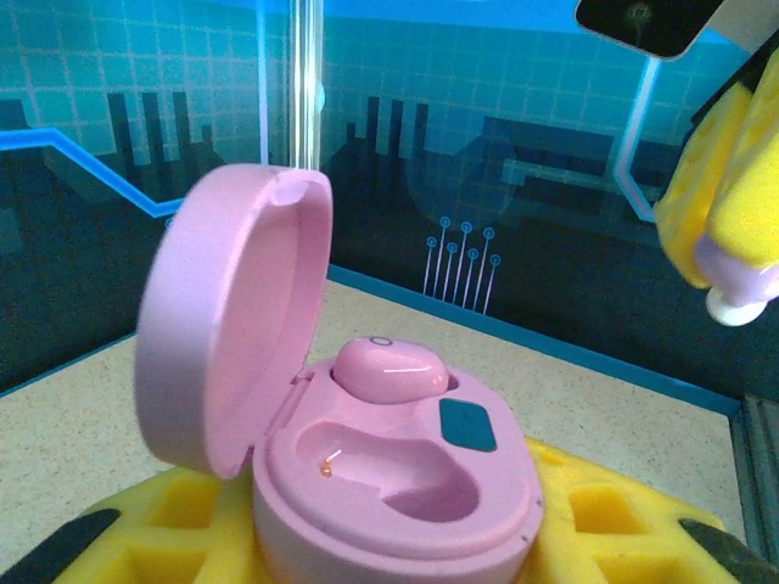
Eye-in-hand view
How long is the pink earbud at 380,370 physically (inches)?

Probably 0.8 in.

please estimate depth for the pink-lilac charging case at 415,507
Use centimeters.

It's 6.3 cm away.

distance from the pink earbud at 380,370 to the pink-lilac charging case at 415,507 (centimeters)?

Straight line: 2.4 cm.

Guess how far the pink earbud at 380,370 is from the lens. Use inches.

Estimated at 3.1 in.

